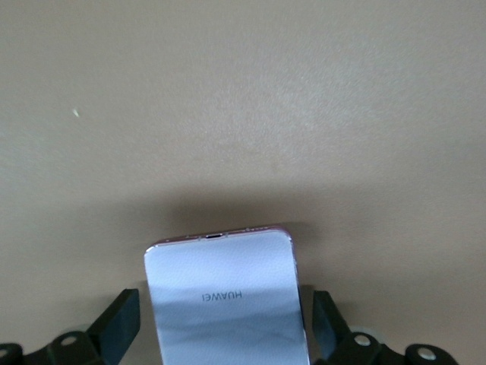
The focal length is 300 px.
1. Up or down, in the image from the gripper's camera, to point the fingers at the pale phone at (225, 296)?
up
